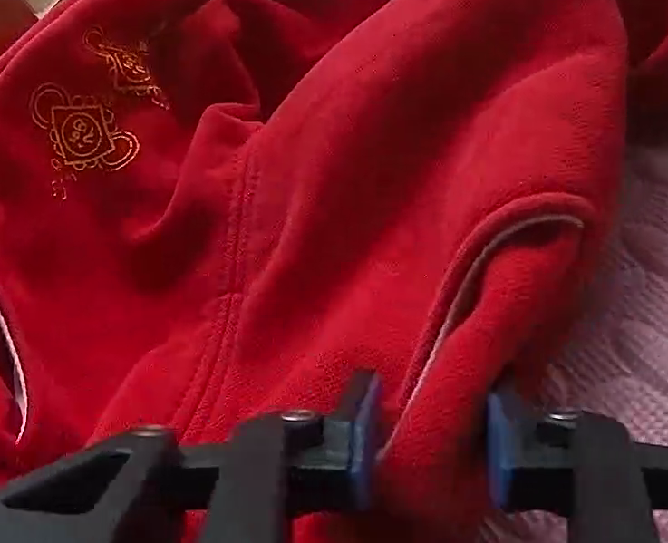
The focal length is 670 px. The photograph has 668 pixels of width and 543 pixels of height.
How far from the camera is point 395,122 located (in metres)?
0.183

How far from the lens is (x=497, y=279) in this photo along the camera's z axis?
0.403 ft

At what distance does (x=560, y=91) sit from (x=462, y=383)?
0.074m

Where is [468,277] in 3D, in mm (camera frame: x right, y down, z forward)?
(25, 1, 125)

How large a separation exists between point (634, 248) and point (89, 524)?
0.170 m

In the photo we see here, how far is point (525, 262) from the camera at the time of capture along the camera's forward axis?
0.407 ft

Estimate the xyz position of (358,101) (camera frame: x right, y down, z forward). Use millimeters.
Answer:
(6, -47, 183)

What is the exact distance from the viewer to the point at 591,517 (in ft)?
0.220

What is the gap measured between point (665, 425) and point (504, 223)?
2.86 inches

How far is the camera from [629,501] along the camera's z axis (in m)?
0.069

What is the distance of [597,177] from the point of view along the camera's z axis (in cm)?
13.4

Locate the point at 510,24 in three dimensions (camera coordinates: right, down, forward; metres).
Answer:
(0.046, -0.065, 0.165)

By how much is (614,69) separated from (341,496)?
0.400ft

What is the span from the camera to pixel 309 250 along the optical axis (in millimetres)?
187

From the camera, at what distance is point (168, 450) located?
0.087m

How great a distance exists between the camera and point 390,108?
18.2 cm
